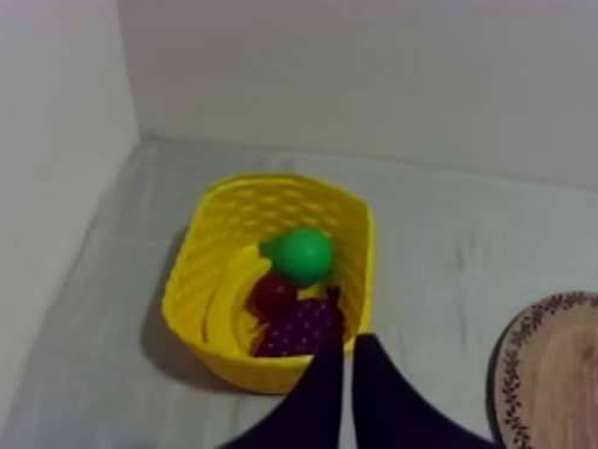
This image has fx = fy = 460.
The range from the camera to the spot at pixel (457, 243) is 57.7 cm.
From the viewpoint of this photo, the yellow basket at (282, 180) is 50.8 cm away.
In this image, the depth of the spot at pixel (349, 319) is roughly 45.2 cm.
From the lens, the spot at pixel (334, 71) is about 60.5 cm away.
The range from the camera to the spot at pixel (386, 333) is 49.1 cm.
